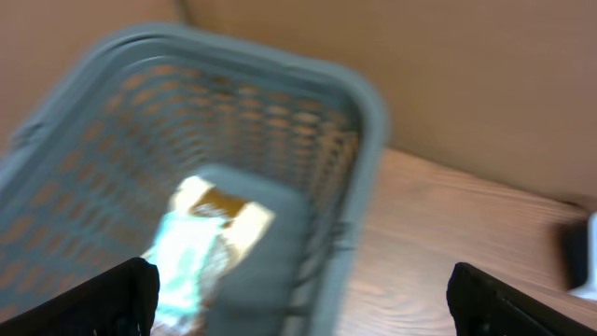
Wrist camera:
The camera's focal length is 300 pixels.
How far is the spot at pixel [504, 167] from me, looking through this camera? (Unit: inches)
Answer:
20.7
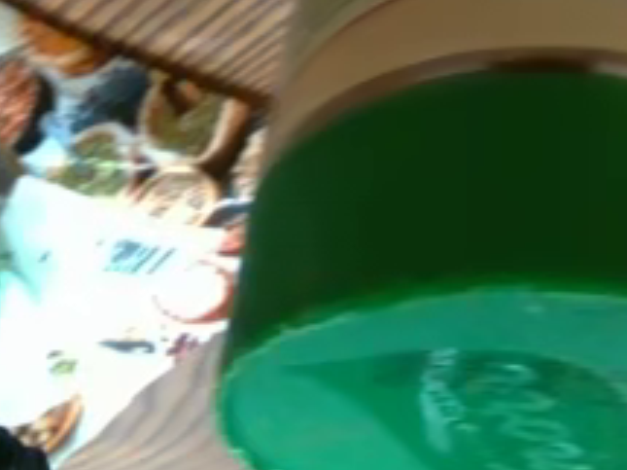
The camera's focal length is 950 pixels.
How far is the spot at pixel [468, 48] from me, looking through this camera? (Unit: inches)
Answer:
3.5
